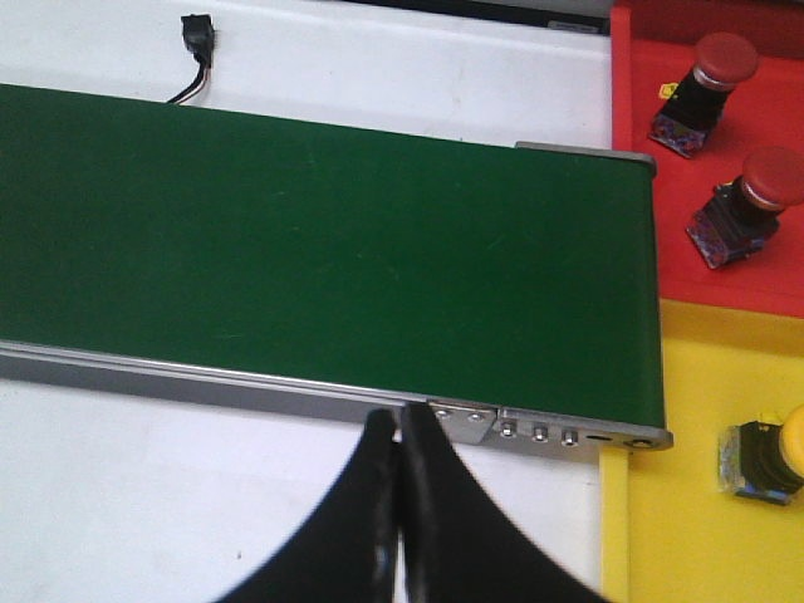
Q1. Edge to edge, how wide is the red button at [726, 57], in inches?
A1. I'd put it at 1.4 in.

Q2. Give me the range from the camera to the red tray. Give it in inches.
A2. I'd estimate 18.4 in.

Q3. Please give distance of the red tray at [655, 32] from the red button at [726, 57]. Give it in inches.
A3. Around 4.5 in, point to point.

